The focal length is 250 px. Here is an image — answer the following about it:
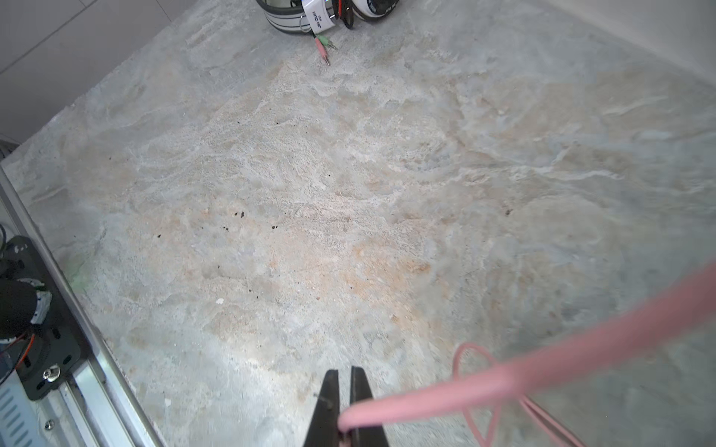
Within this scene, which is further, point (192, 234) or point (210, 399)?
point (192, 234)

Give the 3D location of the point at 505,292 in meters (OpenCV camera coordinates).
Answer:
(0.171, 0.052, 0.268)

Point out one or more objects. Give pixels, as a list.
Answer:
- pink cable (503,377)

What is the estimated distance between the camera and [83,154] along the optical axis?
0.375m

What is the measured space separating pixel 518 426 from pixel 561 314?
112mm

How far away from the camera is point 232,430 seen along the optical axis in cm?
26.1

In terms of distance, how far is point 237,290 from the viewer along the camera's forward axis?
29.8cm

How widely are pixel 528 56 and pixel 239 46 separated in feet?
1.389

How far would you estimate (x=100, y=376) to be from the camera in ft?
0.943

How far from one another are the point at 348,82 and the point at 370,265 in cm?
25.1

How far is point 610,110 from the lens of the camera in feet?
1.012

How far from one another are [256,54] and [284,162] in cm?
19.2

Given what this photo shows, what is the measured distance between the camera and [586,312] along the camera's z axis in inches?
10.05

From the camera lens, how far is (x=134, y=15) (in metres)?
0.440

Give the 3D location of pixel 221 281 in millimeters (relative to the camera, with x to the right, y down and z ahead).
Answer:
(-148, 46, 303)

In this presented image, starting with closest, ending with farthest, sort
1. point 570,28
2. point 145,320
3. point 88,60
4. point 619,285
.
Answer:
point 619,285
point 145,320
point 570,28
point 88,60

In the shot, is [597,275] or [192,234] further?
[192,234]

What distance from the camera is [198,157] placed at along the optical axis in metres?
0.352
